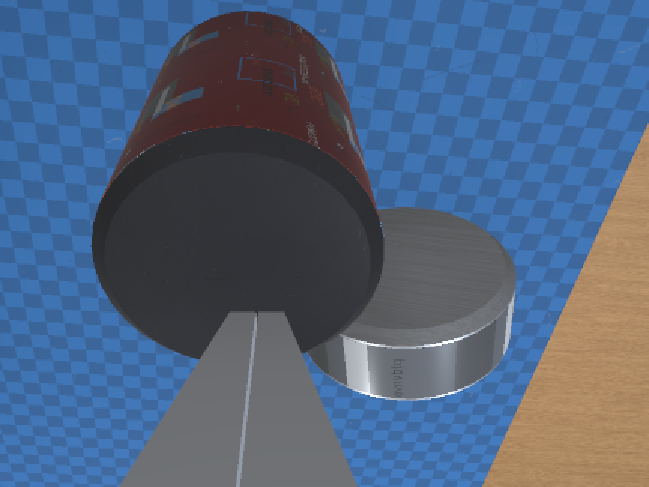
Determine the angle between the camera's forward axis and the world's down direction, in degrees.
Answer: 35°
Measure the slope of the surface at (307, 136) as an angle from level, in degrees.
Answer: 89°
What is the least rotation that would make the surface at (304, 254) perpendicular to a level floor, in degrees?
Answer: 90°
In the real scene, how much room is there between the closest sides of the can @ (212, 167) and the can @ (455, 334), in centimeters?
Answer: 1.8 centimetres
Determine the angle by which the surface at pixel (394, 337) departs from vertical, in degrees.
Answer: 43°
